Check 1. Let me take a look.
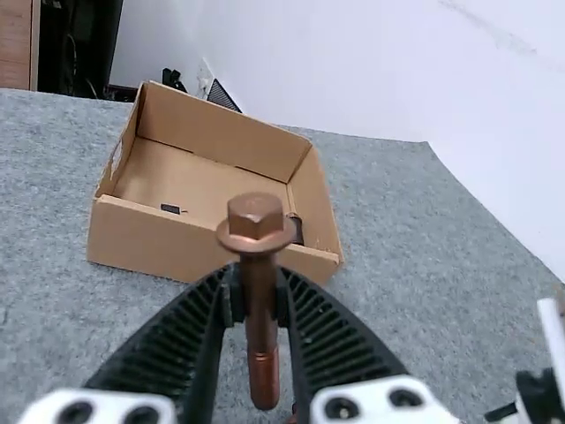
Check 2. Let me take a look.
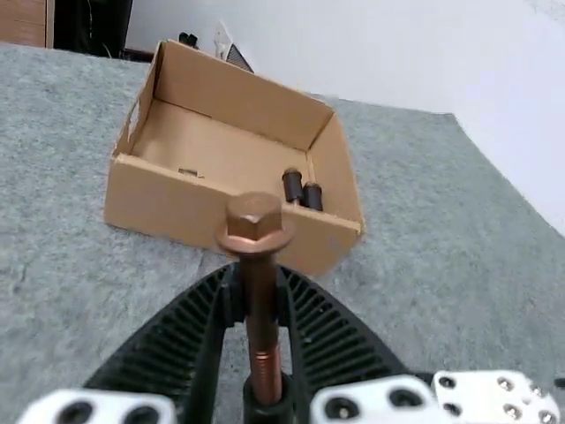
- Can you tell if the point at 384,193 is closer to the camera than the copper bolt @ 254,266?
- Nope
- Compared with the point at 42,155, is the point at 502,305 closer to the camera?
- Nope
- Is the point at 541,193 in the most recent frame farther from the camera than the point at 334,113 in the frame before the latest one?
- Nope
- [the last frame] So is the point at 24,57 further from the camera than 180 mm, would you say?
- Yep
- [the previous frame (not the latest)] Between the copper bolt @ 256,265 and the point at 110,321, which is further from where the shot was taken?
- The point at 110,321
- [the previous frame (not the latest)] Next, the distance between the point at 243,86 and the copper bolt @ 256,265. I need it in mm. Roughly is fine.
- 1117 mm
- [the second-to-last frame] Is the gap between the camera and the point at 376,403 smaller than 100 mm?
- Yep
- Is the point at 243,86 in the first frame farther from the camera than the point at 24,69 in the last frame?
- Yep
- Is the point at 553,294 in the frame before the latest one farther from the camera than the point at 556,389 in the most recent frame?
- Yep
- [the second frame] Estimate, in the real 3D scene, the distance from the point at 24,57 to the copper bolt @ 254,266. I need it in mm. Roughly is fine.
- 395 mm
